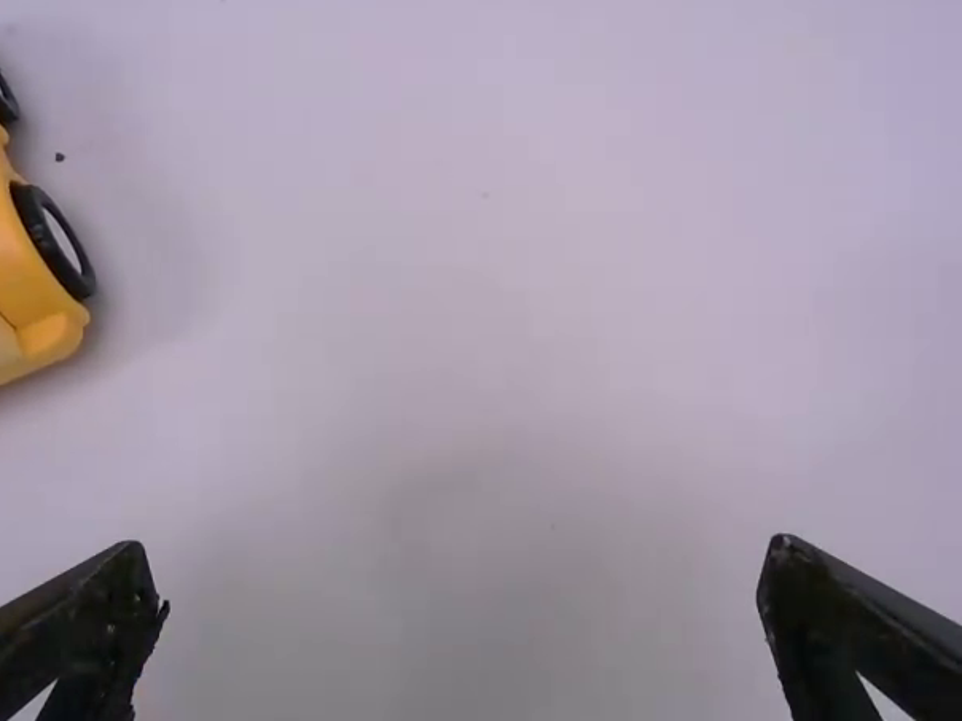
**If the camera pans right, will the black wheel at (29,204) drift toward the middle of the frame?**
no

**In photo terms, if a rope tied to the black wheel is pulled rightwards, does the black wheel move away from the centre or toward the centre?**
toward the centre

